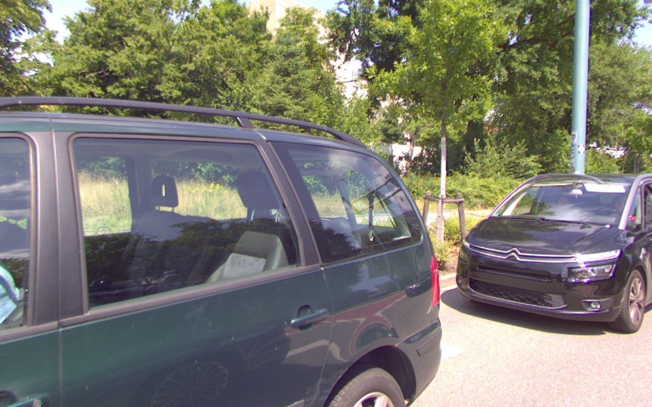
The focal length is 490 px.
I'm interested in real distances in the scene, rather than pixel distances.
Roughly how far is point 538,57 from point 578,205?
62.2 ft

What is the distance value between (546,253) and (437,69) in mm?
4187

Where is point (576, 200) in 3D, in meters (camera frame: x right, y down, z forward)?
(3.85, -0.05, 8.10)

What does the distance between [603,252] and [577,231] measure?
1.25 ft

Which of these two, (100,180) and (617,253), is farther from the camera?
(617,253)

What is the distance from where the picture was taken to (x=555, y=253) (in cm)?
524

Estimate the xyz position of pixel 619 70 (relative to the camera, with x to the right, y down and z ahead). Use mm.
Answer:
(18950, -8383, 33825)

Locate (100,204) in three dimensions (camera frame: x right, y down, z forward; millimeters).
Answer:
(-784, 6, 1641)

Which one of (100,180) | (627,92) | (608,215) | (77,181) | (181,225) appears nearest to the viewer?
(77,181)

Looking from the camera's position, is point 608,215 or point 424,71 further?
point 424,71

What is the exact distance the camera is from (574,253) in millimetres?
5113

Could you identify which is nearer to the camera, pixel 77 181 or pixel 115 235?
pixel 77 181

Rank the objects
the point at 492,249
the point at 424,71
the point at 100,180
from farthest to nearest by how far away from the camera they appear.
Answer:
the point at 424,71
the point at 492,249
the point at 100,180

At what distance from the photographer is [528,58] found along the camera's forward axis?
76.8 feet

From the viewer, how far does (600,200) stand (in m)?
8.59

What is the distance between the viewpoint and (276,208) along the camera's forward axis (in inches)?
148

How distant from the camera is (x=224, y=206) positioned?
2.17 metres

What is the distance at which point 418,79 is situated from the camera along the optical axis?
878 cm

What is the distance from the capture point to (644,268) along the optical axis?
18.5 feet

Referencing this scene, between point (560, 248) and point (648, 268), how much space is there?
4.01 feet

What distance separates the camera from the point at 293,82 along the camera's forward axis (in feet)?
66.7

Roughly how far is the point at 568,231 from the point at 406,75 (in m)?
4.30

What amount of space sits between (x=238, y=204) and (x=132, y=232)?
3.96ft
